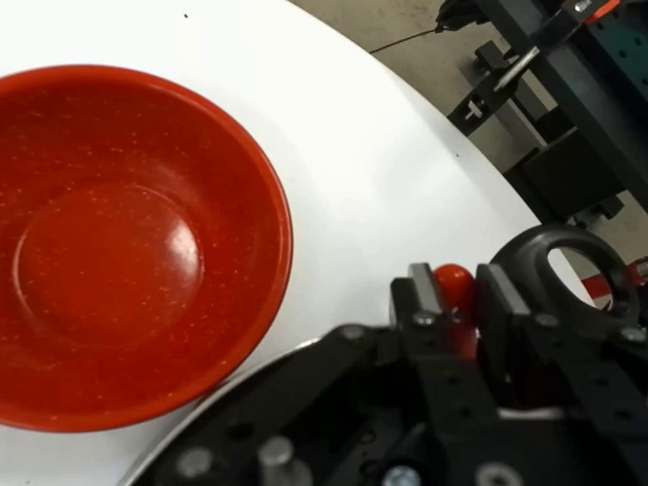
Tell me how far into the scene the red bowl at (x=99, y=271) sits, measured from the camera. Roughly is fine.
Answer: 0.27 metres
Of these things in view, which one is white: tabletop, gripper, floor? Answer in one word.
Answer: Tabletop
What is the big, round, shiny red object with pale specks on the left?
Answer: It is a red bowl.
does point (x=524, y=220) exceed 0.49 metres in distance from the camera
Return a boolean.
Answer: false
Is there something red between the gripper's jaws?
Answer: Yes, a red object is between the jaws.
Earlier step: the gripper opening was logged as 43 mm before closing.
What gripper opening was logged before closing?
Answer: 43 mm
